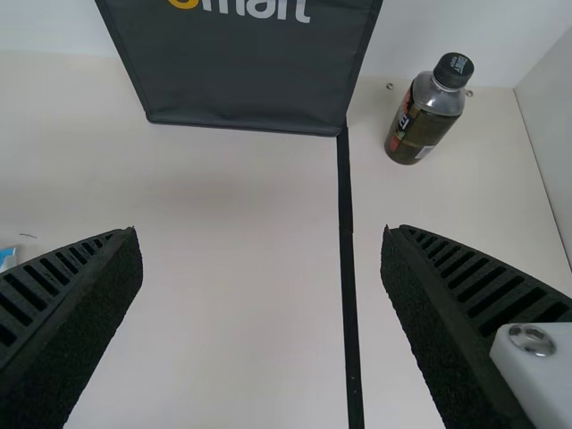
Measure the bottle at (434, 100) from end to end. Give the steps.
True size ≈ 16.4 cm
Endpoints: (401, 163), (460, 54)
Size in the image = √((460 - 401)² + (163 - 54)²) = 124 px
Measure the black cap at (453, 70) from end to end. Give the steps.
True size ≈ 3.9 cm
Endpoints: (440, 61), (468, 80)
Size in the image = √((468 - 440)² + (80 - 61)²) = 34 px
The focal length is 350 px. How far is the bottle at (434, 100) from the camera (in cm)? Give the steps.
Distance = focal length · true size / size in the image = 350 · 16.4 / 124 = 46.3 cm
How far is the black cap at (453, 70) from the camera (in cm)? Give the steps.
Distance = focal length · true size / size in the image = 350 · 3.9 / 34 = 40.1 cm
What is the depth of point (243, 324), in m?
0.413
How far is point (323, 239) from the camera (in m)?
0.467
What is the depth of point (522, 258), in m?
0.474
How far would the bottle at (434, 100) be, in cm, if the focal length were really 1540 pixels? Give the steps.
Distance = focal length · true size / size in the image = 1540 · 16.4 / 124 = 203.7 cm
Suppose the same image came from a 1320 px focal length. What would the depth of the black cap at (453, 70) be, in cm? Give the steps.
Distance = focal length · true size / size in the image = 1320 · 3.9 / 34 = 151.4 cm
